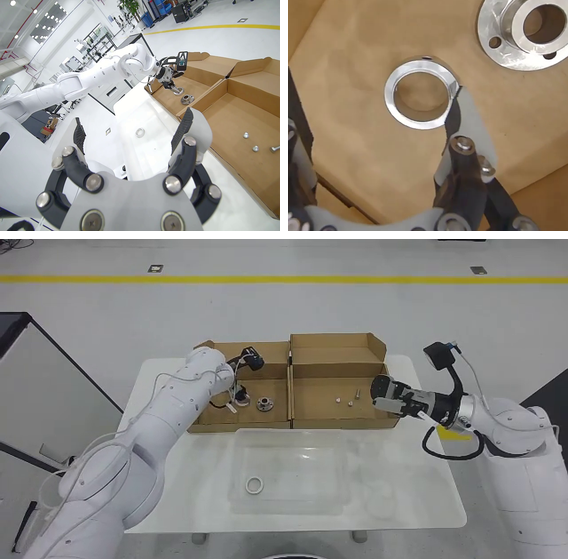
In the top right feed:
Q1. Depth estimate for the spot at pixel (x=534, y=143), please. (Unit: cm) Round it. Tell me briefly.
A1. Close to 17 cm.

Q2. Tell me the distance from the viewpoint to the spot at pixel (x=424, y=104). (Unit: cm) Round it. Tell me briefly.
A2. Maybe 16 cm.

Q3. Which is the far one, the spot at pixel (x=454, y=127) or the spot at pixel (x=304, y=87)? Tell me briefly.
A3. Farther: the spot at pixel (x=304, y=87)

